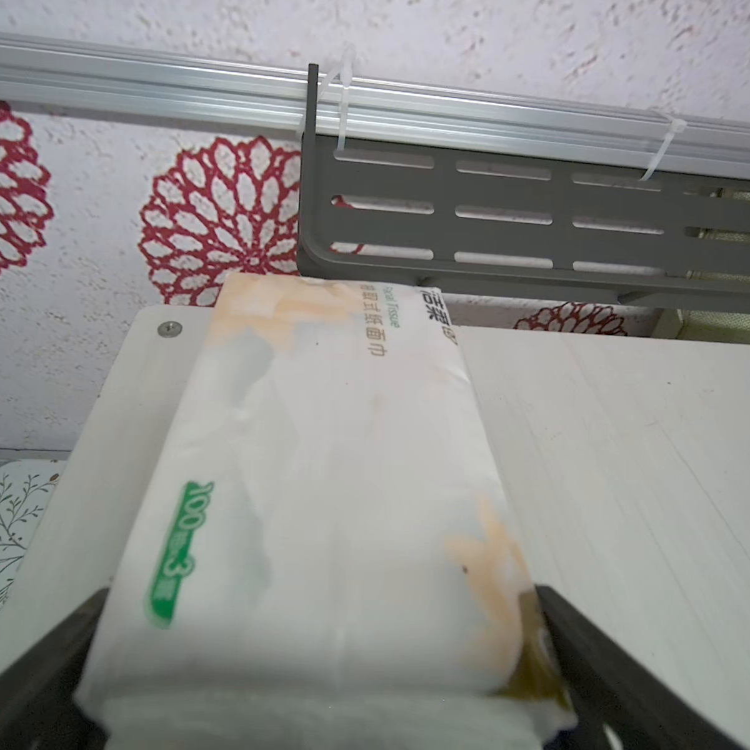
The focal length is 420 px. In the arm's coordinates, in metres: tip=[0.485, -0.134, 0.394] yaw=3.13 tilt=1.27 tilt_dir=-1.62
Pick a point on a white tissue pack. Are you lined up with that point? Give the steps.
White tissue pack: at (322, 455)
Going straight down, the gripper lands at: (335, 608)
Offset right in the picture ≈ -0.006 m
Offset up in the picture ≈ 0.023 m
Picture right, in the arm's axes = (cos(yaw), sin(yaw)) = (cos(3.13), sin(3.13)) = (-1.000, 0.012)
Picture up, in the arm's axes = (-sin(yaw), cos(yaw)) = (-0.012, -1.000)
Move = offset right · picture right + offset up · picture up = -0.006 · (-1.000, 0.012) + 0.023 · (-0.012, -1.000) = (0.006, -0.023) m
Target = tip + move = (0.485, -0.134) + (0.006, -0.023) = (0.491, -0.157) m
Length of the move = √(0.006² + (-0.023)²) = 0.024 m
Lined up (within 0.02 m)? 0.024 ≥ 0.02, so no
